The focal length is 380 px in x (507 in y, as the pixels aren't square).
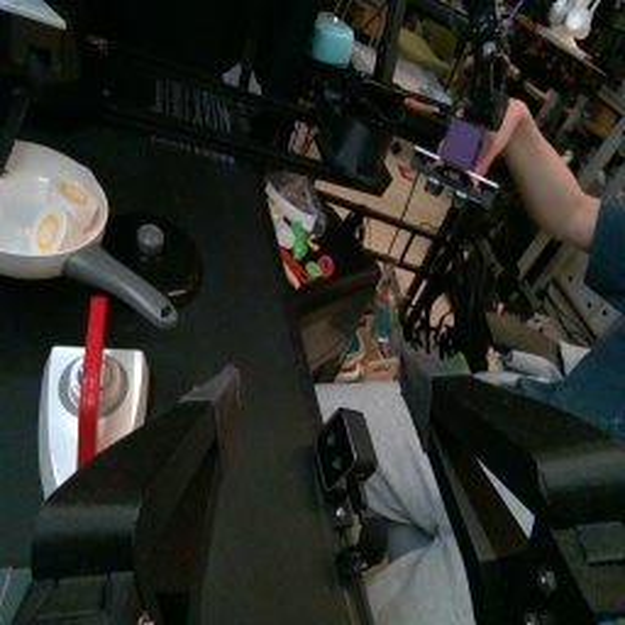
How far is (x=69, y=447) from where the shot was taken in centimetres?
26.2

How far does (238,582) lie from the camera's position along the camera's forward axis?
0.285 m

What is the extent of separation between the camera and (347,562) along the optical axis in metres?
0.314

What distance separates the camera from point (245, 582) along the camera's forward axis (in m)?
0.287

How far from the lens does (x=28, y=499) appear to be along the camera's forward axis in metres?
0.263

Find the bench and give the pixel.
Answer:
(196, 296)

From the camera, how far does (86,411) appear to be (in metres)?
0.237

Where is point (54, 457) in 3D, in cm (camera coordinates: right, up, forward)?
(-17.5, -7.2, 25.6)

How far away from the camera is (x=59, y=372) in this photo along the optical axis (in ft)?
0.943

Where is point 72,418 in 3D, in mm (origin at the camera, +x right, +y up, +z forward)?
(-174, -56, 272)

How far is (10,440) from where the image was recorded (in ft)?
0.912
